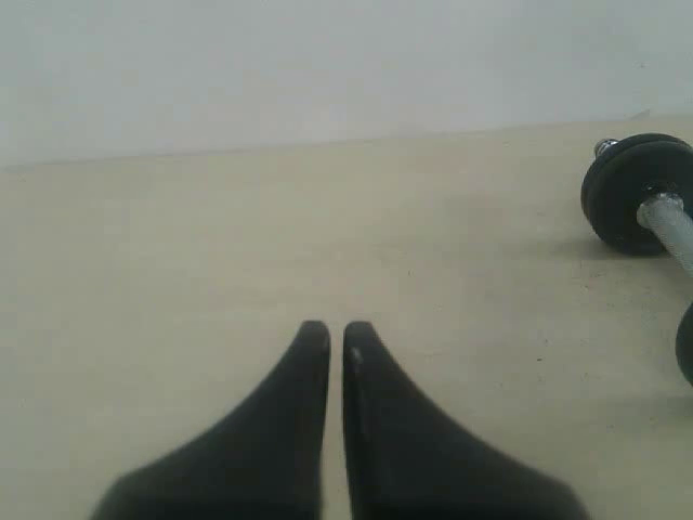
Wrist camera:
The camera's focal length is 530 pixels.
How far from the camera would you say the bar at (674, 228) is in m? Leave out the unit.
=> 0.371
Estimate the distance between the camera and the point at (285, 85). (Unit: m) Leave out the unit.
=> 0.642
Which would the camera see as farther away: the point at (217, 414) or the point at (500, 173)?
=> point at (500, 173)
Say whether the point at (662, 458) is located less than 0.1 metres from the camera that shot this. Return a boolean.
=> False
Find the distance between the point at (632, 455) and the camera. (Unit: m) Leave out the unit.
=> 0.284
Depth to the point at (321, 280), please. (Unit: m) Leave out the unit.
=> 0.439
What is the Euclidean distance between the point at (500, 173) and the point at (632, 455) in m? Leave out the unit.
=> 0.340
